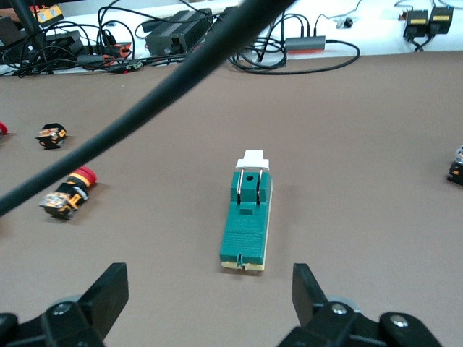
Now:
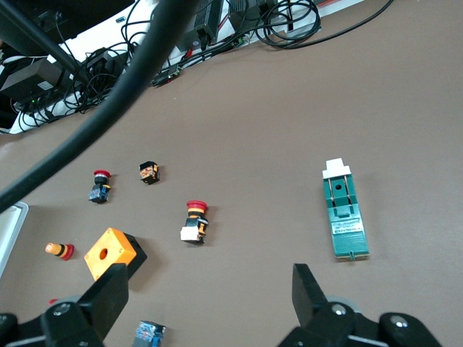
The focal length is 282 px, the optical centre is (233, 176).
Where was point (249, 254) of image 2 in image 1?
[118, 243]
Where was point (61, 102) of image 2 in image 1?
[6, 65]
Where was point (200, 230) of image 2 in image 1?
[71, 202]
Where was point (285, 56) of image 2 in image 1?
[245, 77]
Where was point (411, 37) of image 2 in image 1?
[362, 88]
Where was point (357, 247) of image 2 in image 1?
[250, 250]
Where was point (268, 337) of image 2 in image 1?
out of view
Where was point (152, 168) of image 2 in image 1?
[57, 130]
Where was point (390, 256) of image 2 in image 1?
[288, 277]
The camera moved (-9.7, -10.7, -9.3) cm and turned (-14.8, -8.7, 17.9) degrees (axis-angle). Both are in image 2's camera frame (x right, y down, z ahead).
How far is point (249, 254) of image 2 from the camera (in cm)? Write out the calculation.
In image 1: (118, 243)
Lens distortion: small
With the camera's turn undone = (118, 243) rotated by (14.8, 8.7, -17.9) degrees = (181, 192)
Parallax in x = 181 − 249 = -68 px
Pixels from centre = 181 − 233 = -52 px
Depth = (focal length × move right − pixels from centre × move ahead) ÷ parallax = (282 × (-9.7) − (-52) × (-9.3)) ÷ (-68) = (-2735.4 − 483.6) ÷ (-68) = -3219 ÷ (-68) = 47.3 cm
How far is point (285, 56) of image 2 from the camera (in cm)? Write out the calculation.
In image 1: (245, 77)
Lens distortion: small
With the camera's turn undone = (245, 77) rotated by (14.8, 8.7, -17.9) degrees = (244, -22)
Parallax in y = -22 − 56 = -78 px
Pixels from centre = -22 − 176 = -198 px
Depth = (focal length × move down − pixels from centre × move ahead) ÷ parallax = (282 × (-10.7) − (-198) × (-9.3)) ÷ (-78) = (-3017.4 − 1841.4) ÷ (-78) = -4858.8 ÷ (-78) = 62.3 cm
